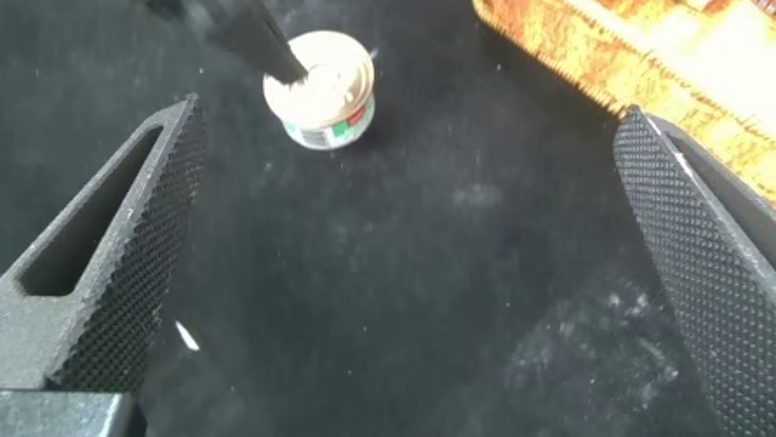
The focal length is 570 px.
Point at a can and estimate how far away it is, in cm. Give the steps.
Pixel: (324, 107)
Edges: (316, 32), (321, 148)
Size in pixels = √((321 − 316)² + (148 − 32)²) = 116 px
Real size ≈ 7.2 cm
Depth = focal length × real size / size in pixels = 570 × 7.2 / 116 = 35.4 cm
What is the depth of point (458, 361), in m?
0.29
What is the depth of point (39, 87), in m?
0.41
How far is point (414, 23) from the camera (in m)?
0.39
